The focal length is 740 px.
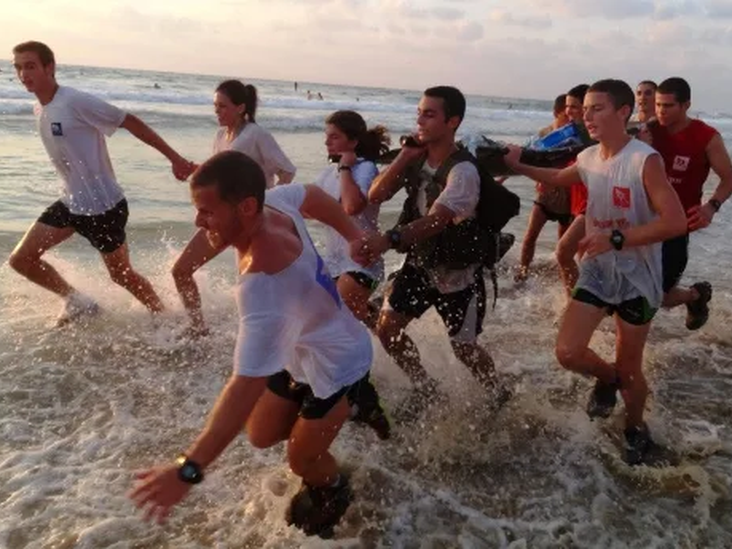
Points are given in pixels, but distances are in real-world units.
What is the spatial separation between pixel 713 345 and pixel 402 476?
3618 millimetres

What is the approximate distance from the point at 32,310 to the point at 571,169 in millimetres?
4458

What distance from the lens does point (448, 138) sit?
390cm

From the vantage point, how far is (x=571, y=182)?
4312 millimetres

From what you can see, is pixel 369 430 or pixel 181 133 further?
pixel 181 133

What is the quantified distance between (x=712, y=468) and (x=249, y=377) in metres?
2.87

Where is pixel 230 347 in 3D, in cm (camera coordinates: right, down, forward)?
(-103, 55, 560)

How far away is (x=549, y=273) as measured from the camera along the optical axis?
8.34m

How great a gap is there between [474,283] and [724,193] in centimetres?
184

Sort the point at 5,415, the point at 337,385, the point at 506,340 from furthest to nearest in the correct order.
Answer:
the point at 506,340 > the point at 5,415 > the point at 337,385

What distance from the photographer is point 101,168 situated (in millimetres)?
5507

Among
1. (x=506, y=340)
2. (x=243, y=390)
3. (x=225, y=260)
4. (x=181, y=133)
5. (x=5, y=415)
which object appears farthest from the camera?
(x=181, y=133)

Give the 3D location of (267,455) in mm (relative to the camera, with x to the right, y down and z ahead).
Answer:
(-531, 973, 3965)

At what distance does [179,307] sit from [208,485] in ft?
9.69

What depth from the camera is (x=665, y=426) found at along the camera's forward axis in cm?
450

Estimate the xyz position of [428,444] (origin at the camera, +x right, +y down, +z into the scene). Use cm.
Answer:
(34, 93, 406)

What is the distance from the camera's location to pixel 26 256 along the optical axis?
547 cm

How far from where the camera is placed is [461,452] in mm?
4045

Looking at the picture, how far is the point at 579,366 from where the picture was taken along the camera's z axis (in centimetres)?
393

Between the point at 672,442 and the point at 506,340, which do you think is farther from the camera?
the point at 506,340

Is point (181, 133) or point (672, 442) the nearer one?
point (672, 442)

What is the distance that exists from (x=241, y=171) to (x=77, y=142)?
3.46m

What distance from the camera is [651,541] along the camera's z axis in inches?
132
